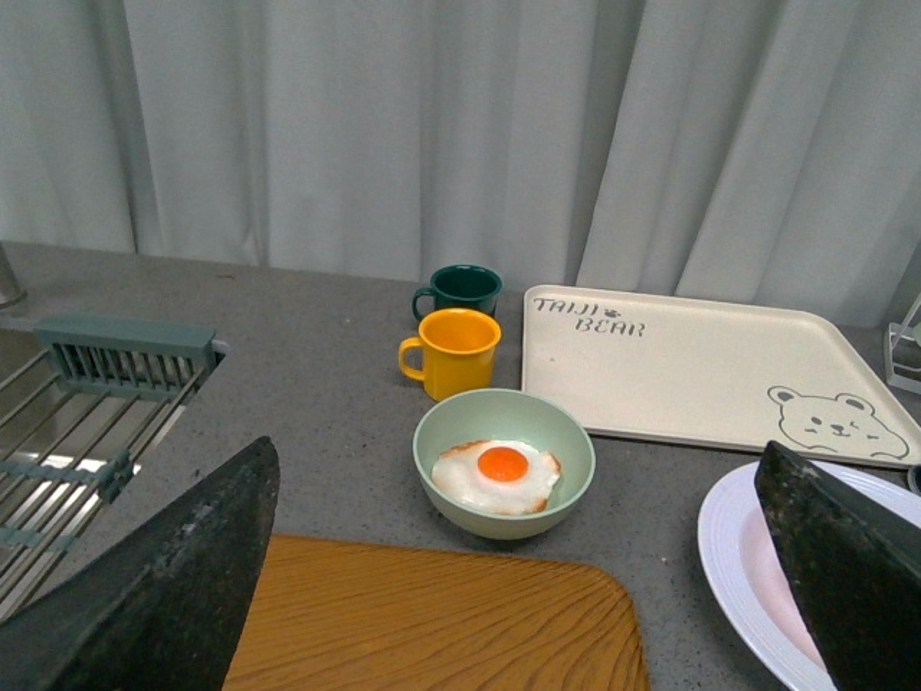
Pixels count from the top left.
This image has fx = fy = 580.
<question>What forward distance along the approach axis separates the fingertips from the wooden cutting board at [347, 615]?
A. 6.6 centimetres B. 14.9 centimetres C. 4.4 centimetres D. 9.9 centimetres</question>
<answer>B</answer>
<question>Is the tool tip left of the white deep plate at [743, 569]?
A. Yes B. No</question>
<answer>A</answer>
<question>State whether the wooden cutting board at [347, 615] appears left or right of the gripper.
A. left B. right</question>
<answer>A</answer>
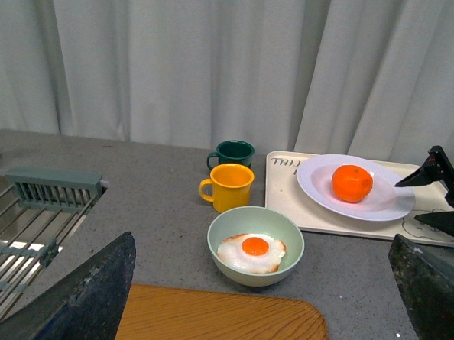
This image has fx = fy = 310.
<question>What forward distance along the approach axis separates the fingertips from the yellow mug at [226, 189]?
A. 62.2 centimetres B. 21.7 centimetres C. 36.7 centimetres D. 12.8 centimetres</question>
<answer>C</answer>
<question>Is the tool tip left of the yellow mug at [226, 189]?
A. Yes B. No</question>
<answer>B</answer>
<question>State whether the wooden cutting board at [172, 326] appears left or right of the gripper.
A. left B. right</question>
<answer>A</answer>
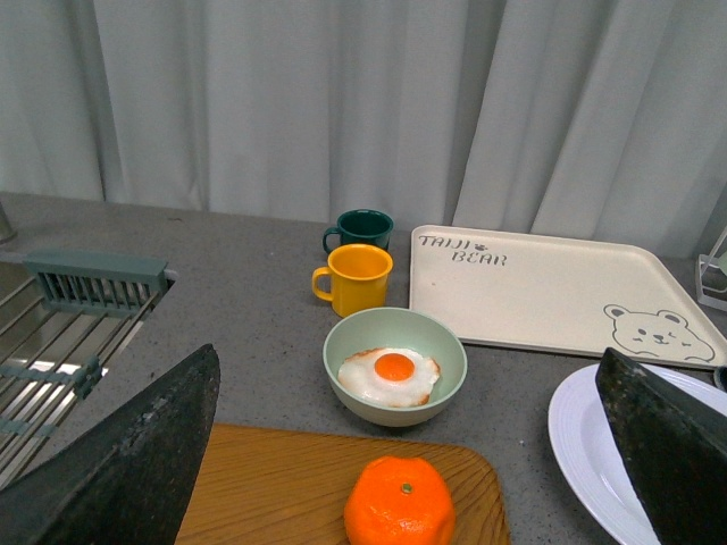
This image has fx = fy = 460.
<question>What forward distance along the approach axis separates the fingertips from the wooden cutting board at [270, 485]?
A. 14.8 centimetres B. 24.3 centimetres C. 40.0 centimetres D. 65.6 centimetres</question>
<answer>A</answer>
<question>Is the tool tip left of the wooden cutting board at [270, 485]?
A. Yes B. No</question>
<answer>B</answer>
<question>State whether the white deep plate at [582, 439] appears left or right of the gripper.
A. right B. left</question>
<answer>A</answer>
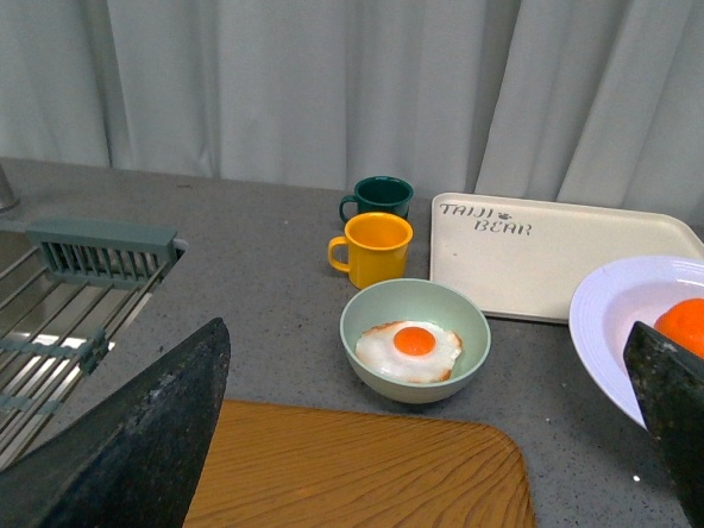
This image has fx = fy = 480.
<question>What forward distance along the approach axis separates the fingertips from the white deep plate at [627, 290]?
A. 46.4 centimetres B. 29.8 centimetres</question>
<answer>B</answer>
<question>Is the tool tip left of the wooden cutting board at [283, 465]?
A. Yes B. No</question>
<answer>B</answer>
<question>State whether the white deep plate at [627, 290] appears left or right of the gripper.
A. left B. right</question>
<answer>B</answer>
